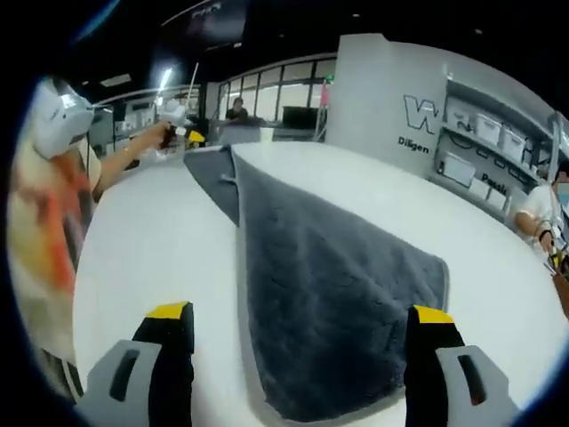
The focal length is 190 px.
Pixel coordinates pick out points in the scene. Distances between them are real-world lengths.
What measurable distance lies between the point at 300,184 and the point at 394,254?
9.96 inches

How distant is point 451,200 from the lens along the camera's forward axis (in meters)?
0.555

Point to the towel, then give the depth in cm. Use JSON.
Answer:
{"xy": [347, 302], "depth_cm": 14.8}

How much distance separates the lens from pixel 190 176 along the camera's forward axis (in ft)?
1.287

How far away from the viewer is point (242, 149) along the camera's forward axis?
0.729m

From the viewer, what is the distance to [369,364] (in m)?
0.099

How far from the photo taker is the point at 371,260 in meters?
0.207

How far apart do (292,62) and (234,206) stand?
15.868 feet

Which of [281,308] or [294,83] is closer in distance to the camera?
[281,308]

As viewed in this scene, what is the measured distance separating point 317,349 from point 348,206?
26.7 cm

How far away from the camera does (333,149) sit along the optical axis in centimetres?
101.6

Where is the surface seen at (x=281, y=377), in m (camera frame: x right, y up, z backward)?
(-0.008, -0.100, -0.090)

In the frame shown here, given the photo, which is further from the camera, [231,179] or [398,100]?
[398,100]

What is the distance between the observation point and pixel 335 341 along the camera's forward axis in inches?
4.63

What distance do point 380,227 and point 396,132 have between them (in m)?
2.581

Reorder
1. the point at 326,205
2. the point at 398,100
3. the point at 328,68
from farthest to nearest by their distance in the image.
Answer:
the point at 328,68, the point at 398,100, the point at 326,205

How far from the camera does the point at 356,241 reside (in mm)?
239

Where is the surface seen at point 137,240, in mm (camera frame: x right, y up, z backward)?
(-204, -25, -183)
